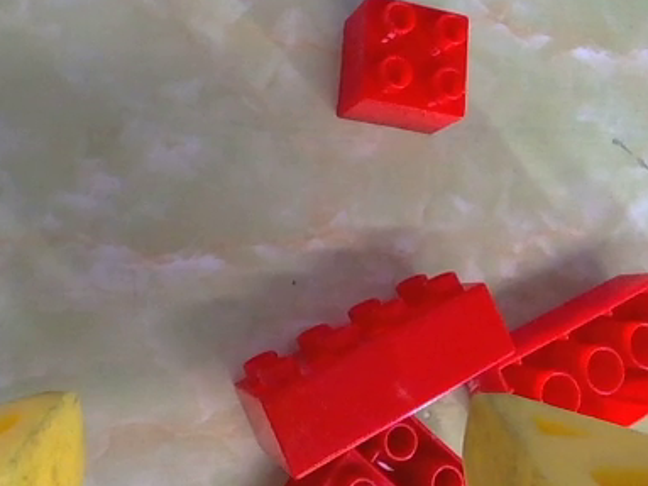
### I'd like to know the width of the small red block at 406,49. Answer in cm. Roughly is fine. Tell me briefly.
About 3 centimeters.

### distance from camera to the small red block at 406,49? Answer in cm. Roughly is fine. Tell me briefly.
Its depth is about 19 centimeters.

